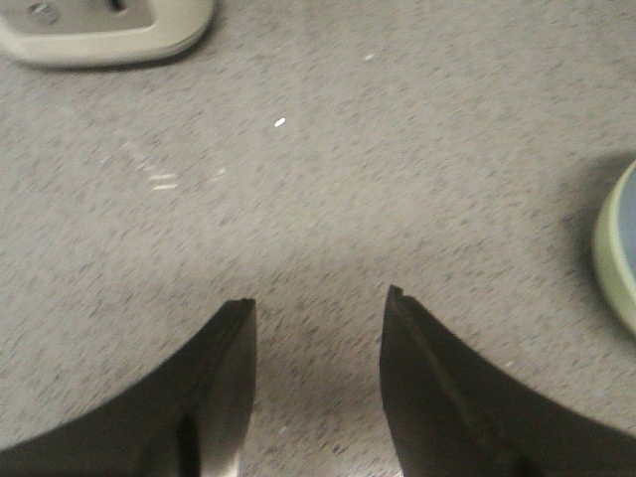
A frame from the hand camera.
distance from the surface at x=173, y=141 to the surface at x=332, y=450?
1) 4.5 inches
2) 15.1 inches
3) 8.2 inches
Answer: 3)
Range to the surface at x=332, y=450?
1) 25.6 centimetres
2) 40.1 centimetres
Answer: 1)
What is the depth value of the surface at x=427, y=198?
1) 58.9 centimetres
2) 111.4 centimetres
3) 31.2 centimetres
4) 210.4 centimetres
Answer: 3)
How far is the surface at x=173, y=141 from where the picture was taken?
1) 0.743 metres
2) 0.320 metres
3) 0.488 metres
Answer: 2)
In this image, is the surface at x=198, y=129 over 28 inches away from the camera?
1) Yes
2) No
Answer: 2)
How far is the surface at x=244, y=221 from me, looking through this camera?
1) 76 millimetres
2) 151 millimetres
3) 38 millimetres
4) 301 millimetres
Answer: 4)
